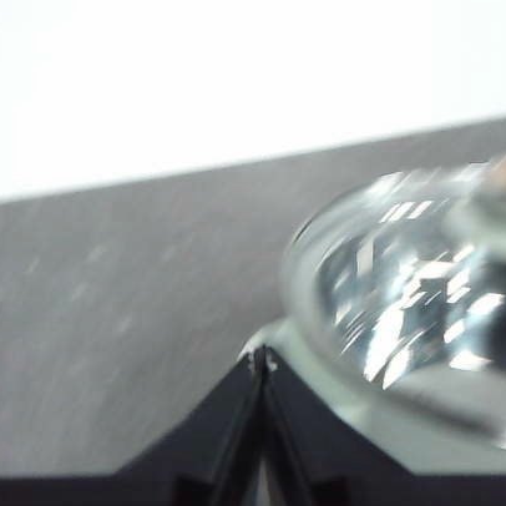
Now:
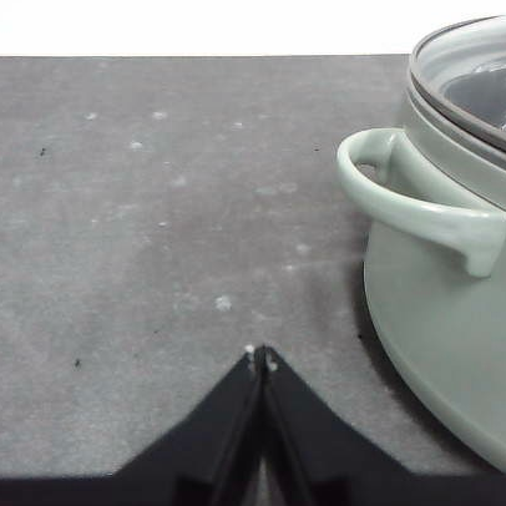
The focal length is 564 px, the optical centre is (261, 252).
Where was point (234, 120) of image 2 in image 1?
[165, 248]
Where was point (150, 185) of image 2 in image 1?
[96, 335]
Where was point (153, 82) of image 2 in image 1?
[85, 219]
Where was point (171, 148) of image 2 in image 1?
[110, 291]
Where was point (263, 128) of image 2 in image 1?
[191, 253]
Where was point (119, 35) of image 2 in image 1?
[45, 175]
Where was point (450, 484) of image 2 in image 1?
on the gripper
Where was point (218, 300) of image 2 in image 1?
hidden
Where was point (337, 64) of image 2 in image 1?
[249, 170]
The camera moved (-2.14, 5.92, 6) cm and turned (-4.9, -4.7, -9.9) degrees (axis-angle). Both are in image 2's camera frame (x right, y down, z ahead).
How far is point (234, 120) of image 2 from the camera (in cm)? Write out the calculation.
Match in image 1: (165, 248)
Lens distortion: small
With the camera's turn undone = (165, 248) rotated by (4.9, 4.7, 9.9) degrees = (218, 188)
Shift in y = 188 - 120 = 68 px
Pixels from centre = 188 - 252 = -64 px
Depth = (focal length * move down - pixels from centre * move ahead) / shift = (564 * 5.92 - (-64) * 6) / 68 = (3338.88 - (-384)) / 68 = 3722.88 / 68 = 54.7 cm
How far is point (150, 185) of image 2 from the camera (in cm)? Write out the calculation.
Match in image 1: (96, 335)
Lens distortion: small
With the camera's turn undone = (96, 335) rotated by (4.9, 4.7, 9.9) degrees = (139, 260)
Shift in y = 260 - 185 = 75 px
Pixels from centre = 260 - 252 = 8 px
Depth = (focal length * move down - pixels from centre * move ahead) / shift = (564 * 5.92 - 8 * 6) / 75 = (3338.88 - 48) / 75 = 3290.88 / 75 = 43.9 cm
